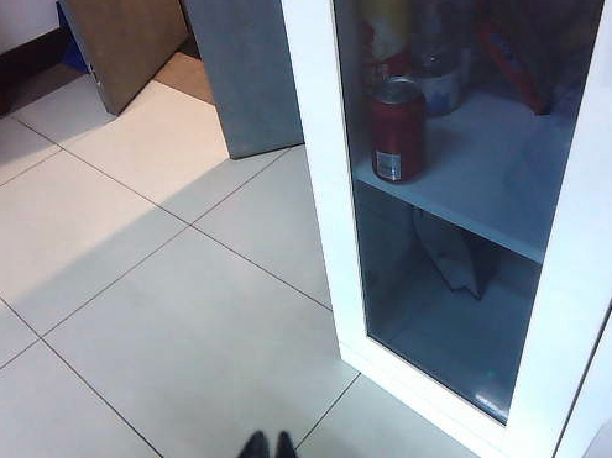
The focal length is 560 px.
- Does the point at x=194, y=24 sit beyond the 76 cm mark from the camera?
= yes
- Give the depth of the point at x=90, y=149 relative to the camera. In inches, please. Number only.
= 68.6
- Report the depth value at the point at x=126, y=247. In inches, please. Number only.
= 55.3
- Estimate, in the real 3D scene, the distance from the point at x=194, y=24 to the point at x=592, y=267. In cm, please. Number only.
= 109.3
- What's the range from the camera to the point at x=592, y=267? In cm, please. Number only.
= 53.0
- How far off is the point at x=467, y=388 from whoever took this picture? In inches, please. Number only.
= 34.6
